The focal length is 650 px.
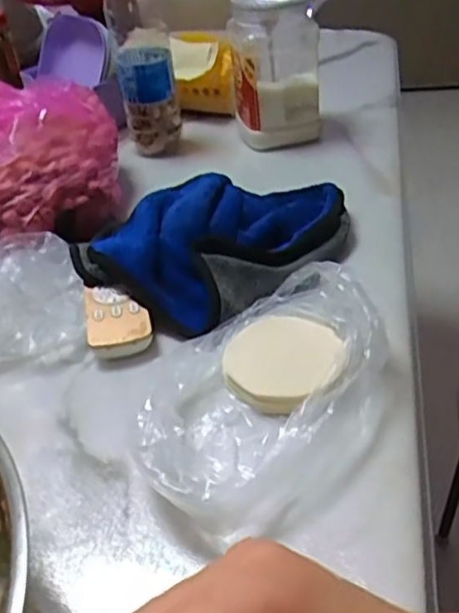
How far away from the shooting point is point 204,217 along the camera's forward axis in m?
0.535

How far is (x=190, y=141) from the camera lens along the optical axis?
0.774 meters

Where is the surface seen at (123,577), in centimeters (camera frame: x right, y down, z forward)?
(-5.7, 14.7, 35.9)

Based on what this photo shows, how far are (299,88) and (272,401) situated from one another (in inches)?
16.26

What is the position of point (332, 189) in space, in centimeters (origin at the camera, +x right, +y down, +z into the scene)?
(9.5, -10.8, 58.7)

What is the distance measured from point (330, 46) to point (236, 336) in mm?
753

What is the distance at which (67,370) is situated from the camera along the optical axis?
0.475 meters

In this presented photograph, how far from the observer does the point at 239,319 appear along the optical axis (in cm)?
46.4

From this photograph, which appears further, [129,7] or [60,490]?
[129,7]

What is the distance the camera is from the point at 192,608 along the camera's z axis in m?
0.201

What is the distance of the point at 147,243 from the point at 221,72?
34.4 cm

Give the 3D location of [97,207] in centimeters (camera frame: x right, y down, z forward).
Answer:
(-11.9, -9.0, 58.6)

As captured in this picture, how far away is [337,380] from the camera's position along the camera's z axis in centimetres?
40.9

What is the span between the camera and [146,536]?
1.203 ft

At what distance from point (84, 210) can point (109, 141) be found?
0.278ft

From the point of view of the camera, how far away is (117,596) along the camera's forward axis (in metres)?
0.353

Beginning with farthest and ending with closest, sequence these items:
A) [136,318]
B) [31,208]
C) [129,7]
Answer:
[129,7] > [31,208] > [136,318]

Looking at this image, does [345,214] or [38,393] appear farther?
[345,214]

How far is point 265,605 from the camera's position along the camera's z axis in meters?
0.197

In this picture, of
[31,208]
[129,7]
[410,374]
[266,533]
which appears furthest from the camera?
[129,7]

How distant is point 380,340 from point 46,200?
30.7cm

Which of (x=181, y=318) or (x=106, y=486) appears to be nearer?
(x=106, y=486)

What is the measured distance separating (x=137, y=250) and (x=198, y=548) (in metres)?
0.240
